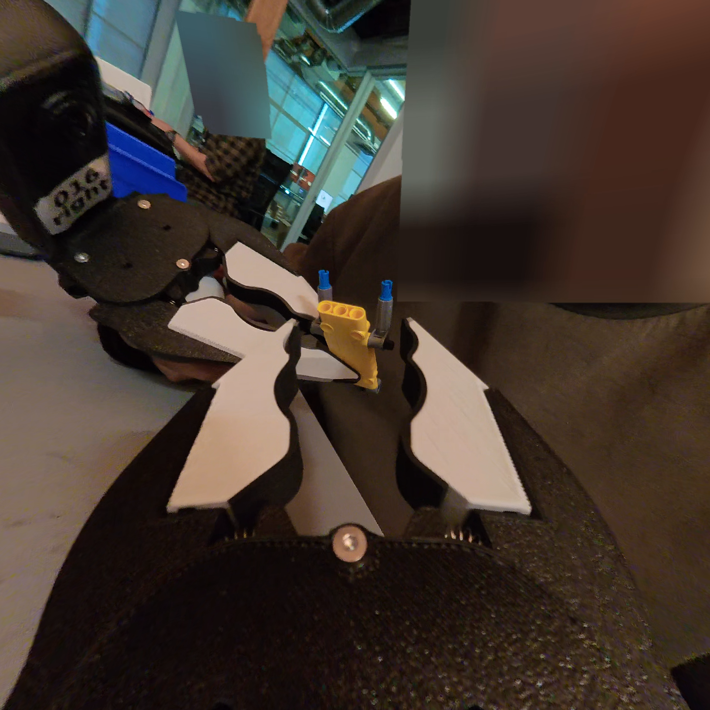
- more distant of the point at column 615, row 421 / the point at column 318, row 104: The point at column 318, row 104
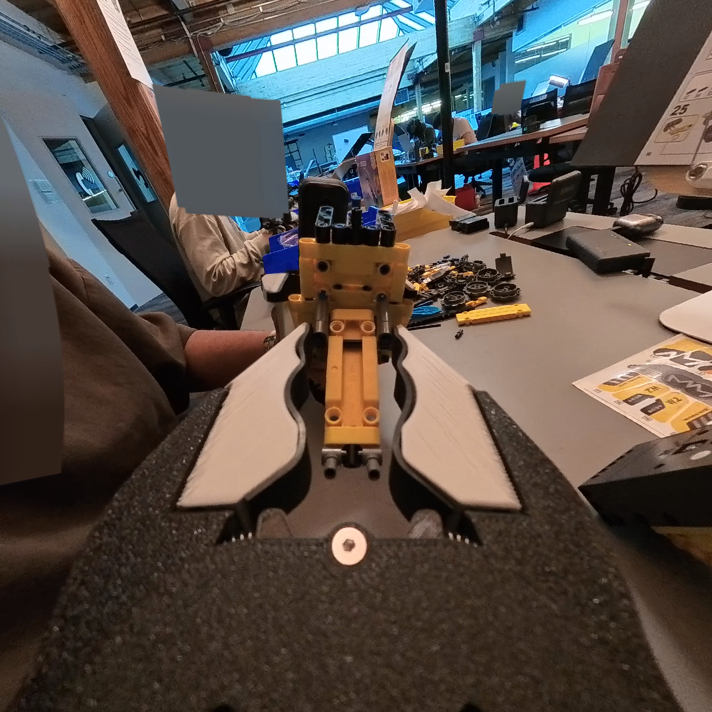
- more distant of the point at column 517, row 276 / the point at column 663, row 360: The point at column 517, row 276
